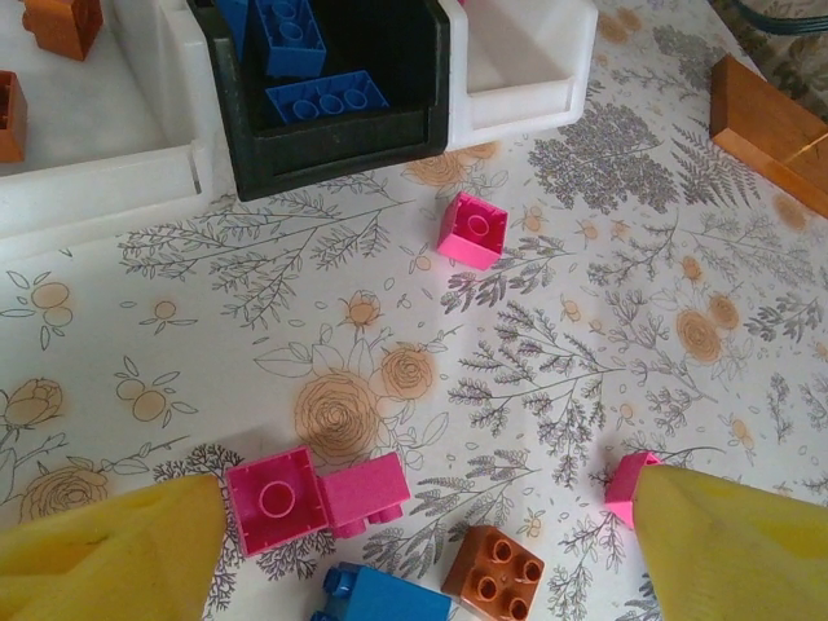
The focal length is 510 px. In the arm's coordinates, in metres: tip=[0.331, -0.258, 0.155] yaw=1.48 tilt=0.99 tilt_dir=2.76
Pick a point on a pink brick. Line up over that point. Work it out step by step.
Pink brick: at (625, 479)
Going straight down, the gripper lands at: (310, 533)
Error right in the picture ≈ 0.163 m
Error up in the picture ≈ 0.029 m
Picture right, in the arm's axes = (cos(yaw), sin(yaw)) = (cos(1.48), sin(1.48)) = (0.091, 0.996)
Picture up, in the arm's axes = (-sin(yaw), cos(yaw)) = (-0.996, 0.091)
Move = error right * picture right + error up * picture up = 0.163 * (0.091, 0.996) + 0.029 * (-0.996, 0.091) = (-0.014, 0.165) m
Target = tip + move = (0.331, -0.258) + (-0.014, 0.165) = (0.317, -0.093) m
Length of the move = sqrt((-0.014)^2 + 0.165^2) = 0.166 m
Lined up to begin with (within 0.02 m)? 0.166 >= 0.02, so no
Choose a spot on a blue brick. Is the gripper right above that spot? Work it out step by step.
Blue brick: at (286, 31)
Going straight down, the gripper lands at: (310, 533)
Error right in the picture ≈ -0.038 m
Error up in the picture ≈ 0.256 m
Picture right, in the arm's axes = (cos(yaw), sin(yaw)) = (cos(1.48), sin(1.48)) = (0.091, 0.996)
Picture up, in the arm's axes = (-sin(yaw), cos(yaw)) = (-0.996, 0.091)
Move = error right * picture right + error up * picture up = -0.038 * (0.091, 0.996) + 0.256 * (-0.996, 0.091) = (-0.258, -0.015) m
Target = tip + move = (0.331, -0.258) + (-0.258, -0.015) = (0.073, -0.273) m
Length of the move = sqrt((-0.258)^2 + (-0.015)^2) = 0.258 m
Lined up (within 0.02 m)? 0.258 >= 0.02, so no
